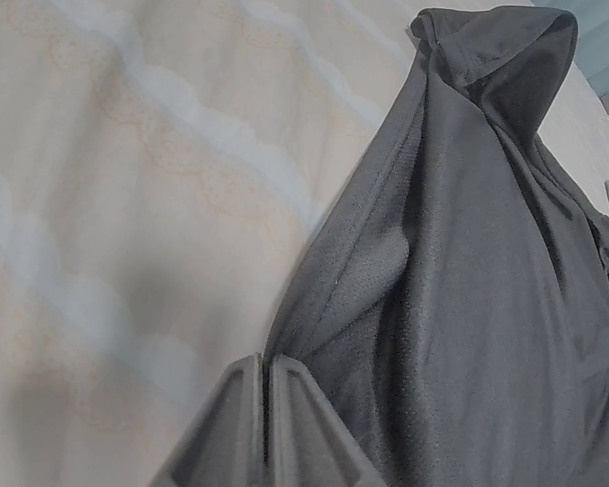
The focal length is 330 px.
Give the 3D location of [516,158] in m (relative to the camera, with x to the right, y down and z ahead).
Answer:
(0.173, -0.062, 0.241)

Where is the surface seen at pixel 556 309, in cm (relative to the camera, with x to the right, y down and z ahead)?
(18.9, 5.4, 22.1)

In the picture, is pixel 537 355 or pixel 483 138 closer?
pixel 537 355

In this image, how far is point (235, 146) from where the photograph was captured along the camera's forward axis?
11.8 centimetres

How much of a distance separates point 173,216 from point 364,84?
0.127 meters

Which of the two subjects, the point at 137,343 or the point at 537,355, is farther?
the point at 537,355

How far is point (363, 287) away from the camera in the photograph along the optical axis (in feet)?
0.408

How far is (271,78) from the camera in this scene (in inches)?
5.29

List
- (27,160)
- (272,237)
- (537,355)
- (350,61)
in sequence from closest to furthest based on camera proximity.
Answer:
(27,160) → (272,237) → (350,61) → (537,355)

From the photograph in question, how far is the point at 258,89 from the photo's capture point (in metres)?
0.129

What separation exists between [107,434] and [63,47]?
130 mm

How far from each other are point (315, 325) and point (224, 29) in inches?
5.17

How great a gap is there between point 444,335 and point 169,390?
0.388ft

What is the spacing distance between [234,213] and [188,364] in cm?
5.2

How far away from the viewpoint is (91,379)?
8.1cm

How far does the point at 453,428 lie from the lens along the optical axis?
0.461 feet

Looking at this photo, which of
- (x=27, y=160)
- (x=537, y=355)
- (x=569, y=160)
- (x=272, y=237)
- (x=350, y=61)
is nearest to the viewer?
(x=27, y=160)

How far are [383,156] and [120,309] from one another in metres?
0.128

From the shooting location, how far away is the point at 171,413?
8.9cm

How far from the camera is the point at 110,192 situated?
9.2 cm

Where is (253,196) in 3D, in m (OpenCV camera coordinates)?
(-0.018, -0.017, 0.118)

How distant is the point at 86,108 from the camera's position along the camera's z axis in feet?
0.295
